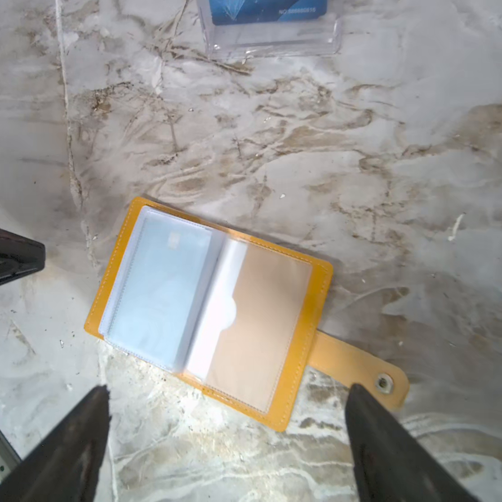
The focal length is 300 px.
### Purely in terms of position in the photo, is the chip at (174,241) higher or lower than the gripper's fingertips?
The chip at (174,241) is higher in the photo.

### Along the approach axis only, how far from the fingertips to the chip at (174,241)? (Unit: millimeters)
Ignoring sideways offset, the chip at (174,241) is ahead of the fingertips along the gripper's axis by 129 millimeters.

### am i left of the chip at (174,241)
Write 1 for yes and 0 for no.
0

